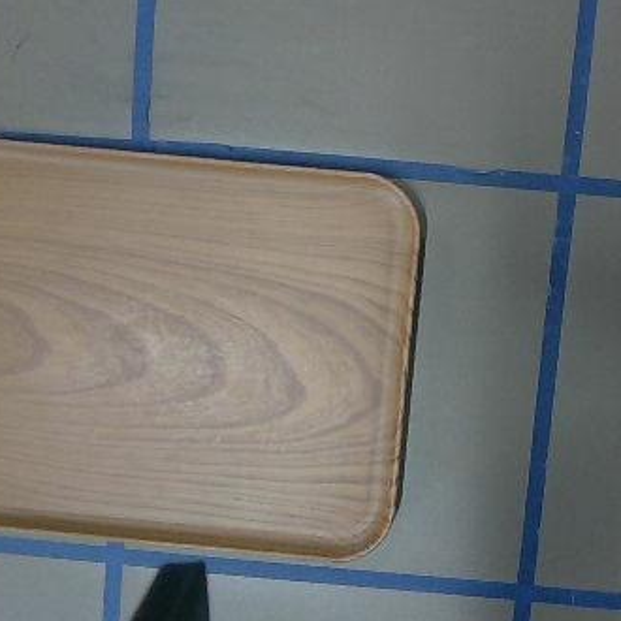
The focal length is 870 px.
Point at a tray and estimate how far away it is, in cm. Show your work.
Pixel: (125, 345)
Endpoints: (115, 537), (151, 154)
Size in the image = √((151 - 115)² + (537 - 154)²) = 385 px
True size ≈ 22.5 cm
Depth = focal length × true size / size in the image = 870 × 22.5 / 385 = 50.8 cm
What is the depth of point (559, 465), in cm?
50.9
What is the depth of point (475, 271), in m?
0.499
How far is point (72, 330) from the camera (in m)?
0.503
